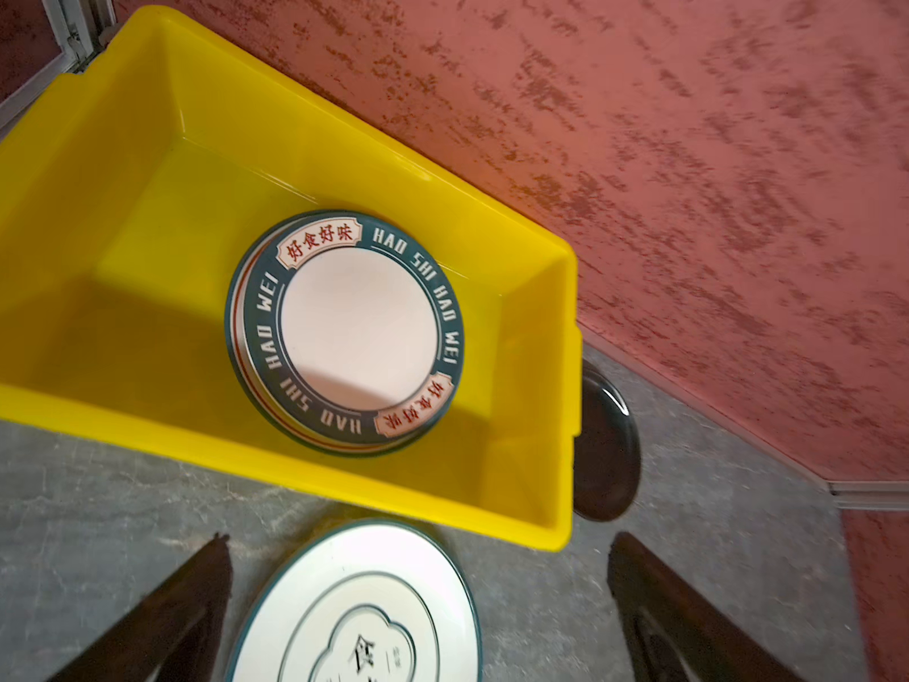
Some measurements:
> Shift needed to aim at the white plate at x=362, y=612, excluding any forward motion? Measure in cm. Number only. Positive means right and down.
[-4, 20]
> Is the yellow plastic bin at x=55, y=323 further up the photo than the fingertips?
yes
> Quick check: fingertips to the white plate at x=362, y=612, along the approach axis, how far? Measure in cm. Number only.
11
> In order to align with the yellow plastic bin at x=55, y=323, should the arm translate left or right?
left
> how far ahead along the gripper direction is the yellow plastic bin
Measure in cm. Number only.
16
